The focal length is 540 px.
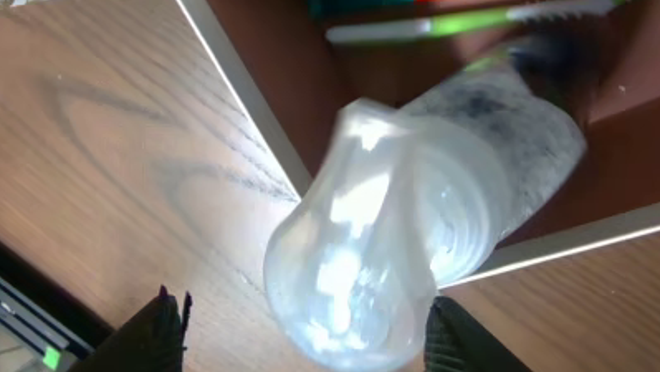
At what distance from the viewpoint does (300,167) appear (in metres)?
0.20

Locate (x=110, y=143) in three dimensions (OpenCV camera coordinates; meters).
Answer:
(-0.141, -0.028, 0.337)

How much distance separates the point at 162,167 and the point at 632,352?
0.901ft

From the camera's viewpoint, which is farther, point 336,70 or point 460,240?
point 336,70

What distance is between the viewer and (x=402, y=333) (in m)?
0.12

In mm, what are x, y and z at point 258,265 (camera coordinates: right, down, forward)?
(-45, 49, 338)

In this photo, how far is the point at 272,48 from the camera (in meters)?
0.21

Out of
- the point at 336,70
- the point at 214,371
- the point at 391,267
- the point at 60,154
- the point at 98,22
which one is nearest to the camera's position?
the point at 391,267

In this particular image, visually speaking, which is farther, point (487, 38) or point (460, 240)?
point (487, 38)

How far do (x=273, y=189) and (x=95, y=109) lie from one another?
0.13m

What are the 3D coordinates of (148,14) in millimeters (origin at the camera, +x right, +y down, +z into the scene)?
(-101, -95, 285)

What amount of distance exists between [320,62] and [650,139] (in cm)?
13.5

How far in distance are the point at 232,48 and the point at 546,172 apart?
111mm

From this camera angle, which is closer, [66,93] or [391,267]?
[391,267]

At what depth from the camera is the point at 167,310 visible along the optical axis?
0.279 ft

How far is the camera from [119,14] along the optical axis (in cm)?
29.1

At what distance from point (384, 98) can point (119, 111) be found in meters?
0.17

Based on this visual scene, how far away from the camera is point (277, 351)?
368 mm

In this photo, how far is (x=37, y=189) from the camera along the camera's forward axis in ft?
1.25

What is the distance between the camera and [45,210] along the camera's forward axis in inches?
15.34

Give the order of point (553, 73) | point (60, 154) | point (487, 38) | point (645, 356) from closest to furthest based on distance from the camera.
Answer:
point (553, 73)
point (487, 38)
point (645, 356)
point (60, 154)

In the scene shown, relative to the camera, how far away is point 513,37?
22.7cm

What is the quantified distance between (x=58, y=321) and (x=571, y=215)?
38.4 centimetres
